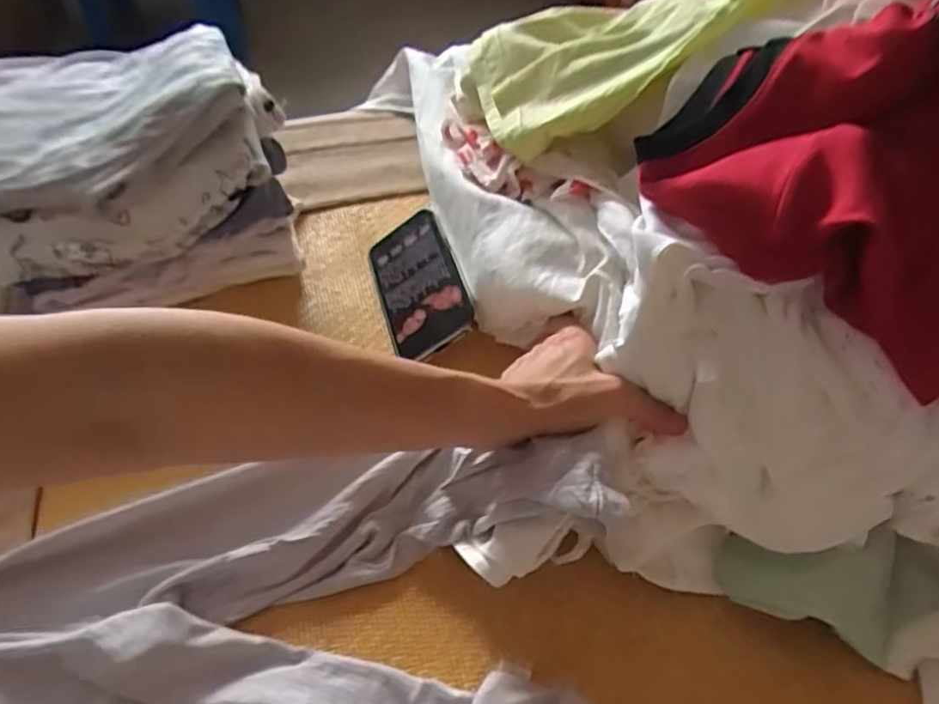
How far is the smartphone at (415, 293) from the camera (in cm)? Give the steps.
Opposite edges: (396, 227), (443, 348)
Real span parallel to the image plane ≈ 10.8 cm
Span in pixels = √((443 - 396)² + (348 - 227)²) = 130 px
Focal length ≈ 650 px
Depth = focal length · real span / span in pixels = 650 · 10.8 / 130 = 54.0 cm
